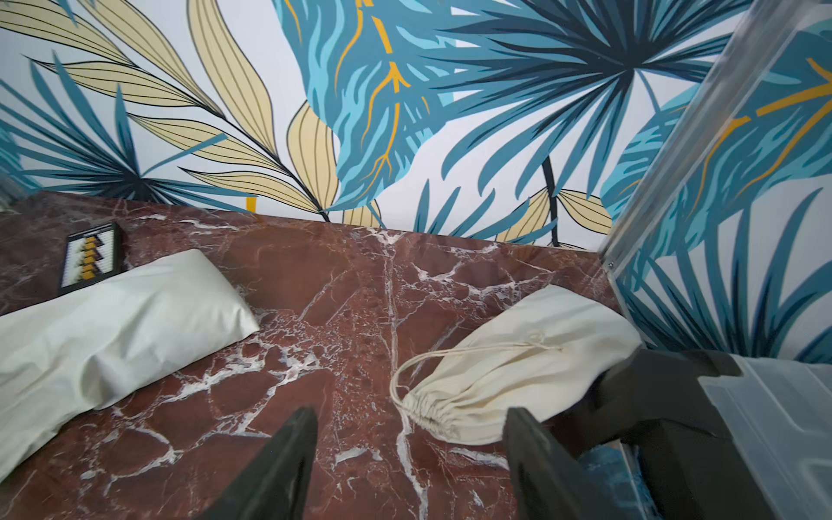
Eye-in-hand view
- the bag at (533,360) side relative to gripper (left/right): right
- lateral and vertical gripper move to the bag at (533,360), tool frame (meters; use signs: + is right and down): 0.115, 0.116
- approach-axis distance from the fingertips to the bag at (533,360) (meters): 0.142
